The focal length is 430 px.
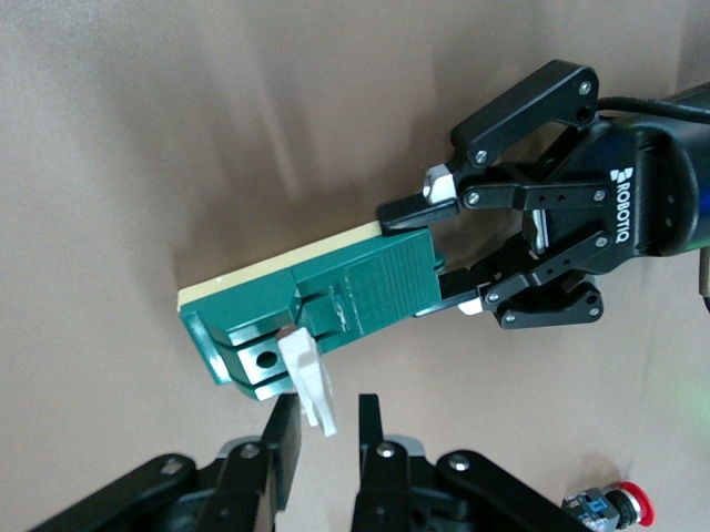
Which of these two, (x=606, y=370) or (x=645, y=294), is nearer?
(x=645, y=294)

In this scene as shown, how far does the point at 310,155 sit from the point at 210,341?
94 mm

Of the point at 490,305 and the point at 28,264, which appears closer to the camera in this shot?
the point at 28,264

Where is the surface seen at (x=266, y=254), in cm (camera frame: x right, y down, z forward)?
(-4.4, -0.6, 20.8)

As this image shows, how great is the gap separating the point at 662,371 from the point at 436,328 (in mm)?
240

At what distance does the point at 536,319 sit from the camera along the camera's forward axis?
0.232m

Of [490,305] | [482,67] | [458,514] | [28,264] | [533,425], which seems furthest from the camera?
[533,425]

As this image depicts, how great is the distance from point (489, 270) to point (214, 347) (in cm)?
14.5

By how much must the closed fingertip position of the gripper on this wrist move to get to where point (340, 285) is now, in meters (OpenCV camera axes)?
(0.003, -0.052, 0.030)

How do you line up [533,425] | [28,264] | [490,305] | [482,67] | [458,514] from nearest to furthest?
[458,514] → [28,264] → [482,67] → [490,305] → [533,425]

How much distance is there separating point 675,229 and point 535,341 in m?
0.126

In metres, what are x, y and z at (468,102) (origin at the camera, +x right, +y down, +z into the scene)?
(0.054, -0.081, 0.209)

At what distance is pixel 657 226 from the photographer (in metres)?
0.200

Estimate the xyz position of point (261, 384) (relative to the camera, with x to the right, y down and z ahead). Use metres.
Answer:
(-0.042, 0.050, 0.185)

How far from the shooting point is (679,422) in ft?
1.342

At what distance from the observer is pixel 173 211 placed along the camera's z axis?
18.7 cm

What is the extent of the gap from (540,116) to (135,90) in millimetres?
162

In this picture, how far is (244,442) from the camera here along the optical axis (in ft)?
0.401

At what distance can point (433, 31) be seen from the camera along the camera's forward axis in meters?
0.190

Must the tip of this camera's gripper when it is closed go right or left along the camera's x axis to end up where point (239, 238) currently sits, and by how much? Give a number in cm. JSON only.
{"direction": "left", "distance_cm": 4.5}

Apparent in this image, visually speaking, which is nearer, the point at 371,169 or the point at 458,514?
the point at 458,514

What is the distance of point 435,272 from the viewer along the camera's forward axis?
0.210 m

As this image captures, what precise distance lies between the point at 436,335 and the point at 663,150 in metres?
0.148

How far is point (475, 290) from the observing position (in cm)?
22.2

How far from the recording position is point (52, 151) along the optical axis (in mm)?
164

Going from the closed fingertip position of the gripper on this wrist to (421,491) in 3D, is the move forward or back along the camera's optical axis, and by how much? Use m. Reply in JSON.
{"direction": "back", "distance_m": 0.058}

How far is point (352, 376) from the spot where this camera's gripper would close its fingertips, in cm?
9.3
